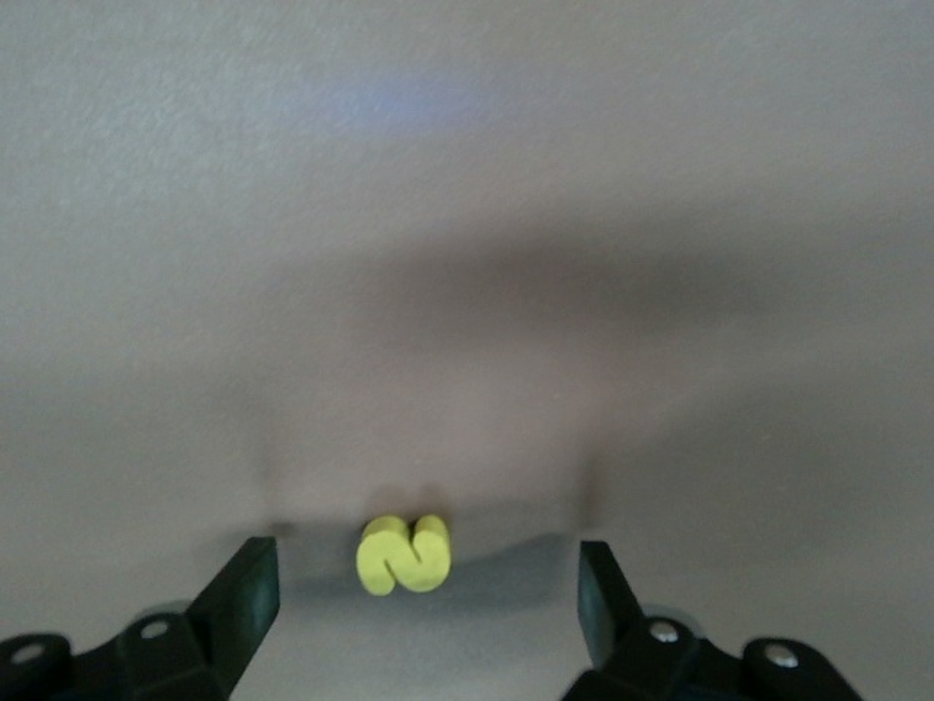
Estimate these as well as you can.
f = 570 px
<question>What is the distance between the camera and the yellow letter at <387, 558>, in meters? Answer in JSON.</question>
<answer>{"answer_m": 0.15}</answer>
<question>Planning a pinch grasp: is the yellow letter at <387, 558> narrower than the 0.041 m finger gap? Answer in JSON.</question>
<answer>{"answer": true}</answer>
